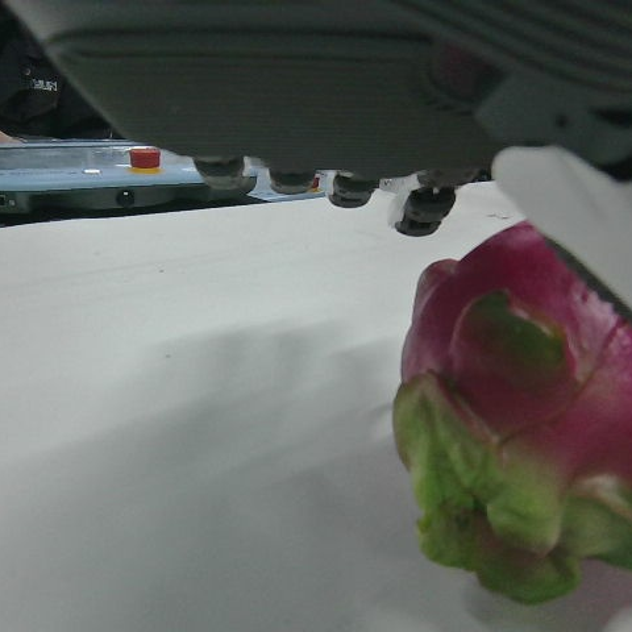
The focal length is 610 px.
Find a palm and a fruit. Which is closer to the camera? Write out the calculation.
Palm: pixel (332, 79), depth ≈ 8.2 cm
Fruit: pixel (543, 448), depth ≈ 14.3 cm
Compare the depths: 8.2 < 14.3
Closer: palm
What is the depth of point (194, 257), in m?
0.420
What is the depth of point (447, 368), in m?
0.163
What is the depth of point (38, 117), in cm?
119.6
